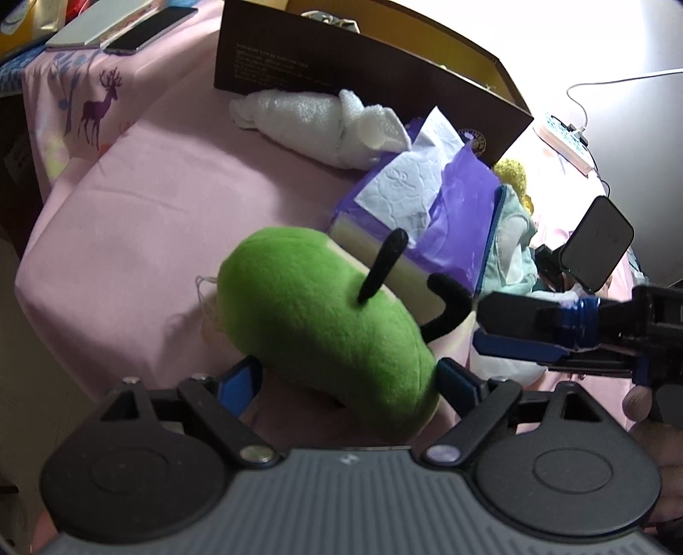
(1) How much further from the lens than point (289, 399) is point (480, 54), in centimeters?
Solution: 17.0 cm more distance.
(2) How much further from the lens than point (588, 433) is point (496, 225), in centimeters?
Solution: 17.9 cm more distance.
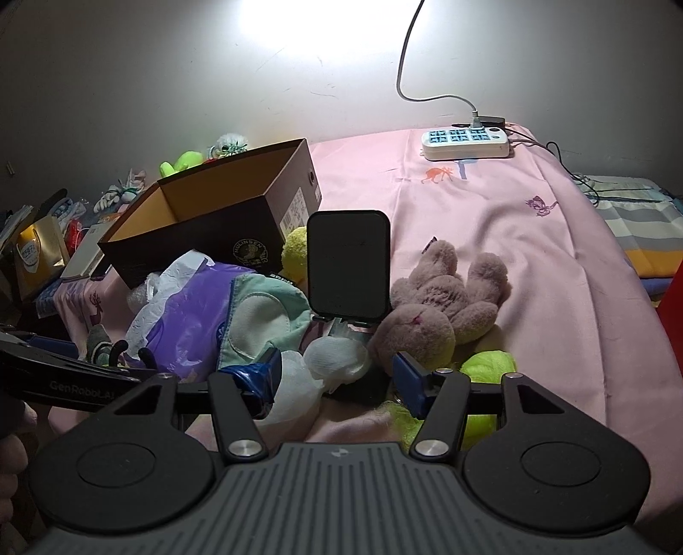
(3) How much further from the lens than point (479, 185) is point (319, 30), in centimeters?
Solution: 11.1 cm more distance.
(4) How much further from the lens than point (261, 377) is point (246, 85), in centimeters?
Solution: 58.1 cm more distance.
